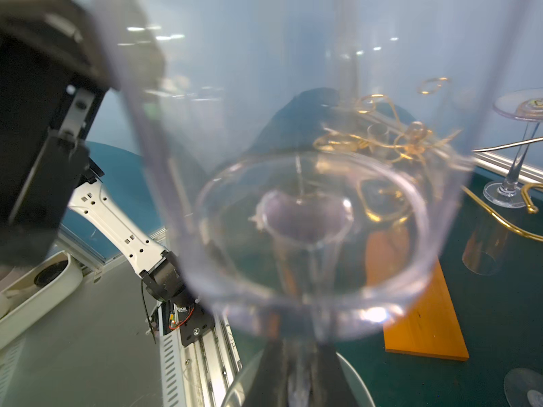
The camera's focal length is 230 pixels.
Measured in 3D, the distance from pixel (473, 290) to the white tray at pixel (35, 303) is 103.1 cm.
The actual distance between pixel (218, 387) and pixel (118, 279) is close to 45.1 cm.
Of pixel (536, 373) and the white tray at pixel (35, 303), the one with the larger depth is the white tray at pixel (35, 303).
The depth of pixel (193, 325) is 53.8 cm.
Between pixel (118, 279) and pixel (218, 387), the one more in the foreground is pixel (218, 387).
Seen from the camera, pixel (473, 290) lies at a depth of 40.1 cm.
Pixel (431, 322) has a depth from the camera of 37.8 cm.
